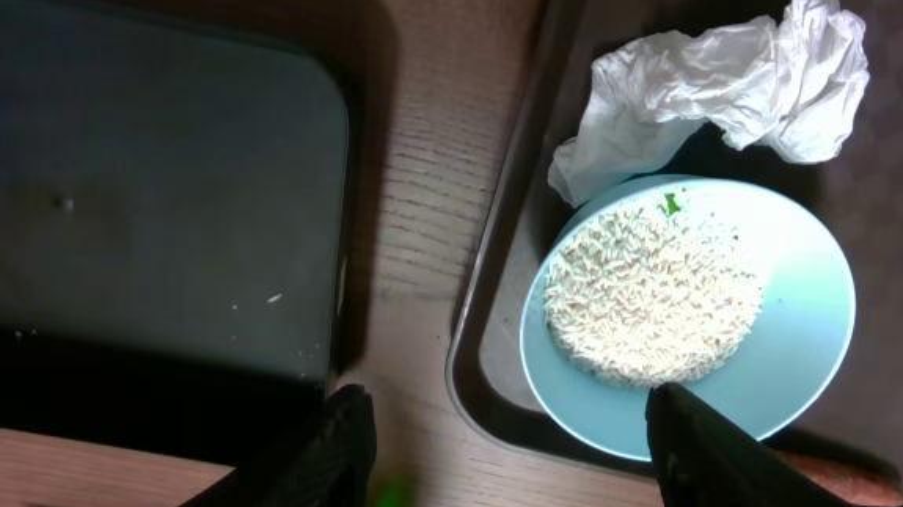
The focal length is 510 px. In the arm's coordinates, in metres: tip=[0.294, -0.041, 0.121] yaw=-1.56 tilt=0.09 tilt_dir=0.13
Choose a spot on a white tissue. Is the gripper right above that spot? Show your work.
White tissue: pixel (770, 79)
Going straight down, the gripper lands at: (507, 201)
Offset right in the picture ~ 0.083 m
Offset up in the picture ~ 0.054 m
Picture right, in the arm's axes = (cos(yaw), sin(yaw)) = (cos(-1.56), sin(-1.56)) = (0.011, -1.000)
Picture up, in the arm's axes = (-sin(yaw), cos(yaw)) = (1.000, 0.011)
Move = offset right * picture right + offset up * picture up = 0.083 * (0.011, -1.000) + 0.054 * (1.000, 0.011) = (0.055, -0.082) m
New position = tip + move = (0.294, -0.041) + (0.055, -0.082) = (0.349, -0.123) m
Distance to move = sqrt(0.055**2 + (-0.082)**2) = 0.099 m
Lined up (within 0.02 m)? 0.099 >= 0.02, so no
